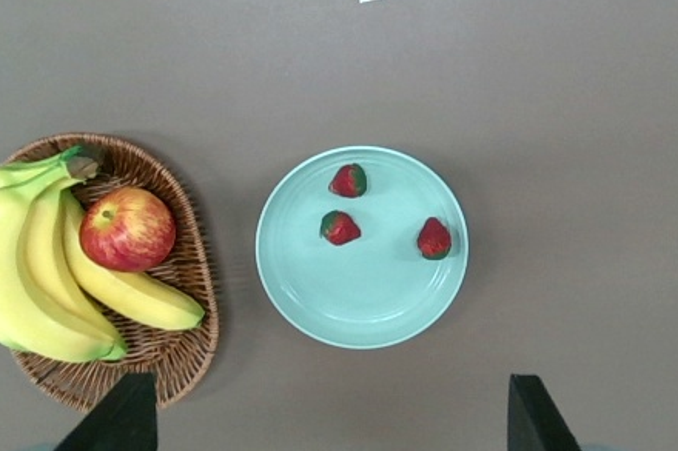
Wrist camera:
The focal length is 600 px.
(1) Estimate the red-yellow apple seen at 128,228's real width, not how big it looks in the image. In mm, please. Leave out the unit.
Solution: 76
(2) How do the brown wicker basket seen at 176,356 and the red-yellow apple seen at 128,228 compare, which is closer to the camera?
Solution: red-yellow apple
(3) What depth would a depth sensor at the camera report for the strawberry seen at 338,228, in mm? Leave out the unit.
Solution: 549
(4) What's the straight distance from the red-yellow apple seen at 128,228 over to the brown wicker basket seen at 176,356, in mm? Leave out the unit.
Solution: 161
